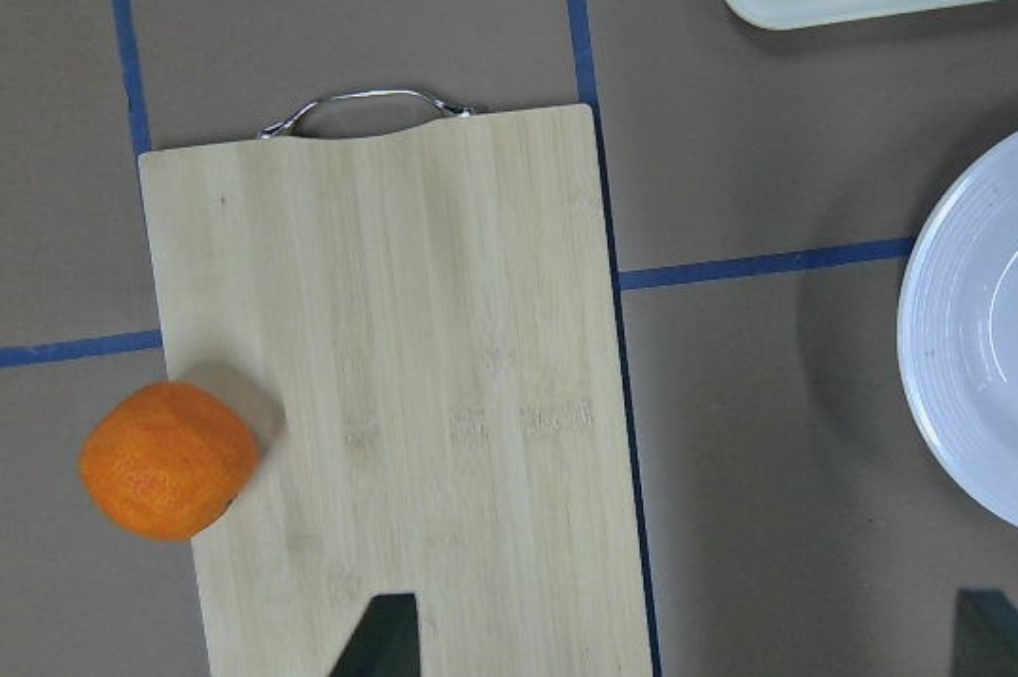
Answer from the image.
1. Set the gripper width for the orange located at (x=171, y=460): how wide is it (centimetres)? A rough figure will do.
7 centimetres
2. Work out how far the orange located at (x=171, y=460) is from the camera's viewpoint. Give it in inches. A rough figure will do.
16 inches
